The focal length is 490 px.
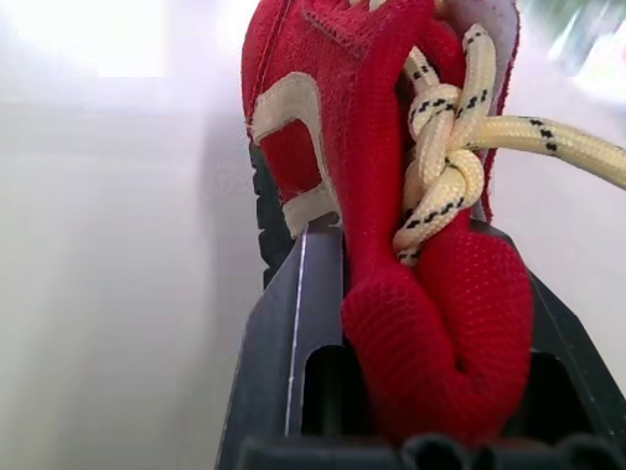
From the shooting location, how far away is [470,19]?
7.8cm

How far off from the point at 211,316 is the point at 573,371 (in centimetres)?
9.7

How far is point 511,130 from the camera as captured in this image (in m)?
0.067

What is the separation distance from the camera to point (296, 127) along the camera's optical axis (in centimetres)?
11.0

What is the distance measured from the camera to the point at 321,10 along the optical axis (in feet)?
0.330

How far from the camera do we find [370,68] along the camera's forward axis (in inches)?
2.81

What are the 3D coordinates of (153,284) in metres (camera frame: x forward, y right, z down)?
(0.142, -0.046, 0.014)

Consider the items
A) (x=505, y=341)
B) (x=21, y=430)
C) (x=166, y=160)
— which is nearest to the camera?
(x=505, y=341)

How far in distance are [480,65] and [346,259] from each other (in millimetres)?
35

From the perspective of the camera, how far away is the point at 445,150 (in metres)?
0.067

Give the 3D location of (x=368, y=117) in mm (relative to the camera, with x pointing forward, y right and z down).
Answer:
(70, 8, -17)

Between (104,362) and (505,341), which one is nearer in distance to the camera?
(505,341)

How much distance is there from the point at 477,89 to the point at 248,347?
0.158ft

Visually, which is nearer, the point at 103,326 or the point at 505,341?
the point at 505,341

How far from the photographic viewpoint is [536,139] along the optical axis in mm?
67

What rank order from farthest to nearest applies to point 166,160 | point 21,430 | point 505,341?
point 166,160 > point 21,430 > point 505,341

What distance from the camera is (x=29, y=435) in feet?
0.364

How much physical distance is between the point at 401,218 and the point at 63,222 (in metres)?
0.124

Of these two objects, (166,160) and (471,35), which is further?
(166,160)

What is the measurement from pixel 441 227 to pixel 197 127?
0.152 meters

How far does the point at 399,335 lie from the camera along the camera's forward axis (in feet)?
0.186

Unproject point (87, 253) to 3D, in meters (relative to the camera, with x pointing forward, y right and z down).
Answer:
(0.147, -0.067, 0.005)
